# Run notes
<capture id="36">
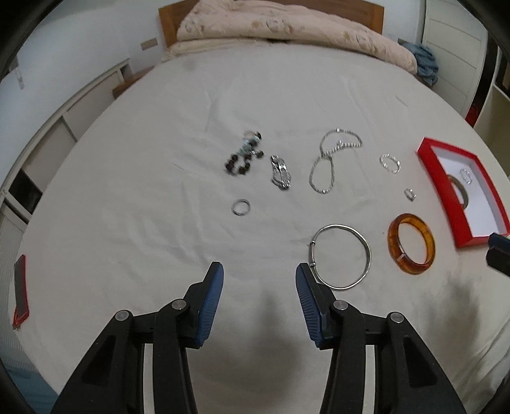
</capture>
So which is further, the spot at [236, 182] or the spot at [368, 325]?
spot at [236, 182]
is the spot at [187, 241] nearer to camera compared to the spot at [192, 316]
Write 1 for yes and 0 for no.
0
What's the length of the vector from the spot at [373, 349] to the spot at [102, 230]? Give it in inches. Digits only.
13.7
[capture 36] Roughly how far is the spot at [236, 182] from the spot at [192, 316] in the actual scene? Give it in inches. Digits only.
7.3
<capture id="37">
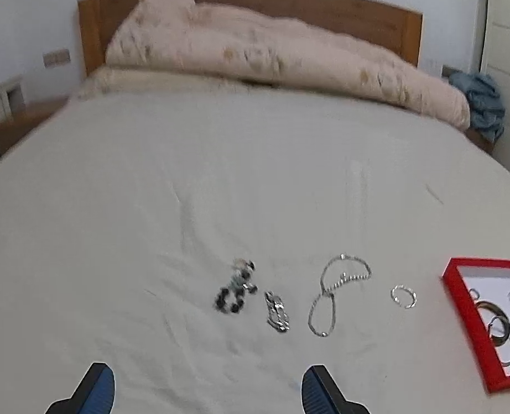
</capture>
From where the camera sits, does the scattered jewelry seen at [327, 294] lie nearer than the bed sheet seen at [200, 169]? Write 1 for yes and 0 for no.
1
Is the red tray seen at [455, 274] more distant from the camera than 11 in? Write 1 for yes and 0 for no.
1
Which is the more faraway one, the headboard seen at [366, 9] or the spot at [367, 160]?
headboard seen at [366, 9]
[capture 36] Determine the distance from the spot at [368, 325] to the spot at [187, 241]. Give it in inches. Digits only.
7.1
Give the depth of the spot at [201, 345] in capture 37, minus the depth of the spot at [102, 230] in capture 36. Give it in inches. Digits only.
4.9
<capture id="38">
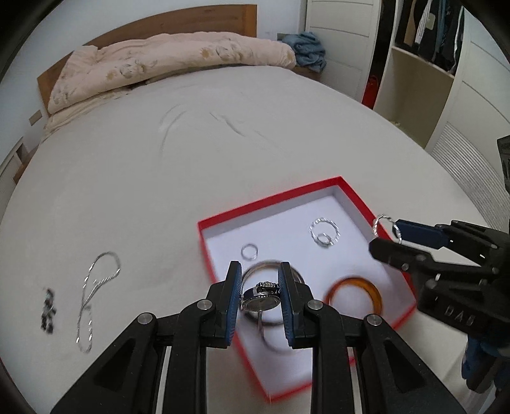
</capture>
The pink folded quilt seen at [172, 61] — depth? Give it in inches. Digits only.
28.8
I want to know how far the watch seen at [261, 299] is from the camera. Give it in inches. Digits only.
4.2
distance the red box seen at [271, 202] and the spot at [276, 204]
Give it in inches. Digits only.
0.4
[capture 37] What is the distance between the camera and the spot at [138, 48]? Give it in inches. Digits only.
50.8
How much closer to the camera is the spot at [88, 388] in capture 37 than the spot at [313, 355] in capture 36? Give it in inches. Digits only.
2.0
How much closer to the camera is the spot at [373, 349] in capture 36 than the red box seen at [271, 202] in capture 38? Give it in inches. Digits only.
4.6
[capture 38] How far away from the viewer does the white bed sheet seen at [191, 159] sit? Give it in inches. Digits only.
13.4
